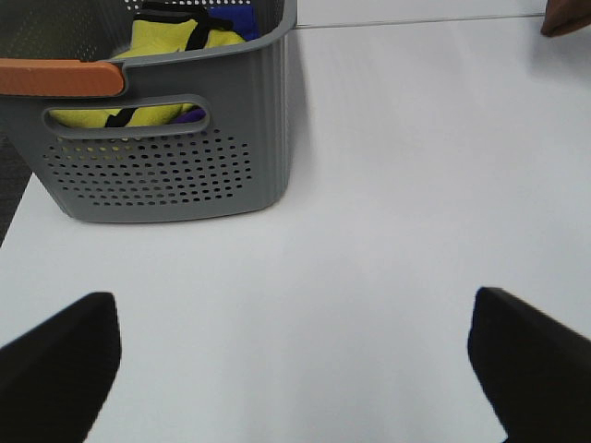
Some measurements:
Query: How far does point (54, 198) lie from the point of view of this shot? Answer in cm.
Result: 41.2 centimeters
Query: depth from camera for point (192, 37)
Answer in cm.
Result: 49.0 centimeters
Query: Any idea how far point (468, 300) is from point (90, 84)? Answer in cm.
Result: 32.0 centimeters
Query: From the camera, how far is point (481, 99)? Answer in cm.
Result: 53.5 centimeters
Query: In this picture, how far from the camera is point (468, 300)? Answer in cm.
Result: 37.1 centimeters
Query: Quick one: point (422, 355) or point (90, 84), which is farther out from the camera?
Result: Point (422, 355)
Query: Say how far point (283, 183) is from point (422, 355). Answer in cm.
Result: 19.5 centimeters
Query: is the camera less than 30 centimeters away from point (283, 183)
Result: No
